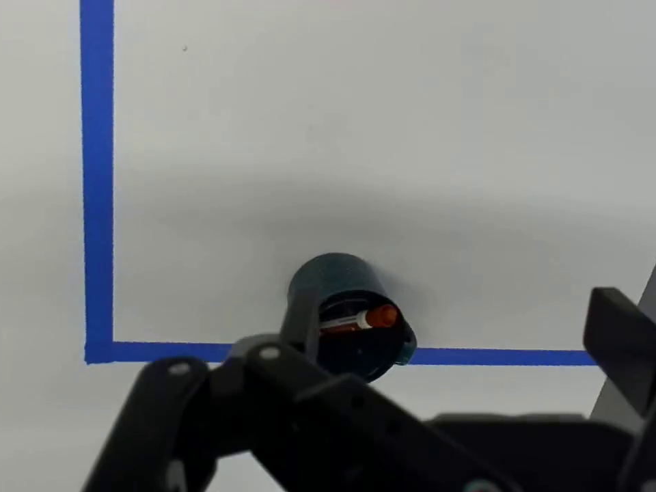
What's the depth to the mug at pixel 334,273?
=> 465 mm from the camera.
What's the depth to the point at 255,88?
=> 432 mm from the camera.
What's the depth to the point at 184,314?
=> 509 mm from the camera.
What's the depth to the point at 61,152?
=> 429 mm from the camera.
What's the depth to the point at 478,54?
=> 449 mm from the camera.
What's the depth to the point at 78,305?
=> 487 mm from the camera.
